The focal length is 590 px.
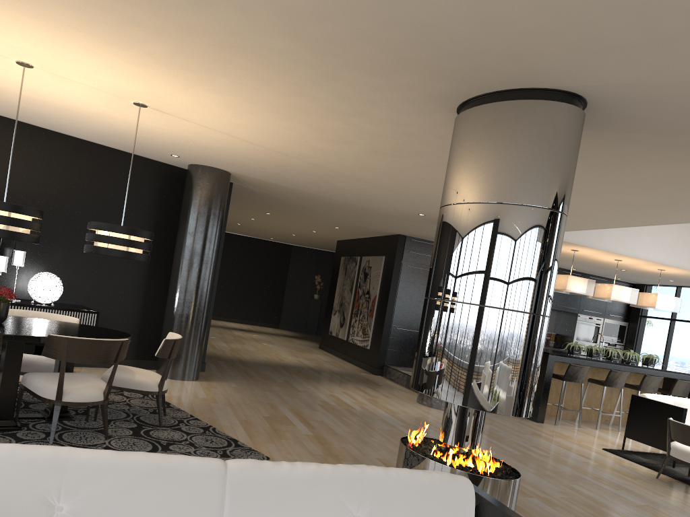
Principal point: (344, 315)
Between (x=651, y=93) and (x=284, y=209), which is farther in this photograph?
(x=284, y=209)

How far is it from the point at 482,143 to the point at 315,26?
1.17 m

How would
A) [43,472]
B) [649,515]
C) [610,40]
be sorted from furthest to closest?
[649,515] → [610,40] → [43,472]

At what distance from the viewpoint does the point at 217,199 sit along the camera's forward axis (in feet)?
24.8

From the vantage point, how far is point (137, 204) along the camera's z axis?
299 inches

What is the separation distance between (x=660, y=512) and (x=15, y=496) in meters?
5.19

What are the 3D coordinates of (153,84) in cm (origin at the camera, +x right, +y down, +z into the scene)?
(-143, -173, 445)

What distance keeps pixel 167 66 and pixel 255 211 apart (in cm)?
761

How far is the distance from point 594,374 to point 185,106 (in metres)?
7.92

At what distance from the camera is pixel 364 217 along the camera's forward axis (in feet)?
32.4

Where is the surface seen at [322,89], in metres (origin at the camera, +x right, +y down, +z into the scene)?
(-0.15, -1.50, 3.95)

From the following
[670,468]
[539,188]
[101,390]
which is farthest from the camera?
[670,468]

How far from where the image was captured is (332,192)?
7933 millimetres

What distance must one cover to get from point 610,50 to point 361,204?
5.89 meters

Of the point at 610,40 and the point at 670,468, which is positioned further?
the point at 670,468

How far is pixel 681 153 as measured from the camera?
4019 millimetres

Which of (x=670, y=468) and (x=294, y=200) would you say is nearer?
(x=670, y=468)

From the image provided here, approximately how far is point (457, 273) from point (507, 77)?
1114mm

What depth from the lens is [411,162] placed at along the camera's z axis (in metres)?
5.54

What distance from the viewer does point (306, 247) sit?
19054 millimetres

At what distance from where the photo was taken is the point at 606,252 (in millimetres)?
9271

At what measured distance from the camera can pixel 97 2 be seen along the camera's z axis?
3.16m

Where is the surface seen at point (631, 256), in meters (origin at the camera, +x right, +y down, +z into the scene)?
(4.46, -0.91, 9.25)
